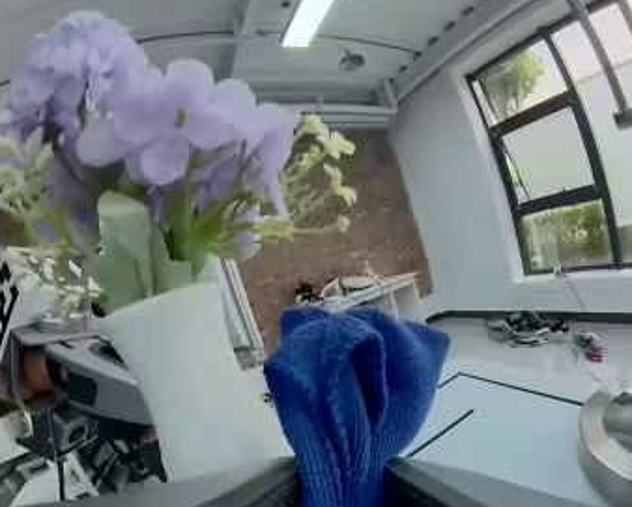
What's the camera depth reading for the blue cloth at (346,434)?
~2.8 inches

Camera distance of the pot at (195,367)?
~4.3 inches

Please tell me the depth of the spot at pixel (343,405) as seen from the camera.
~2.8 inches

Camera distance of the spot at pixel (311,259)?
~117.6 inches

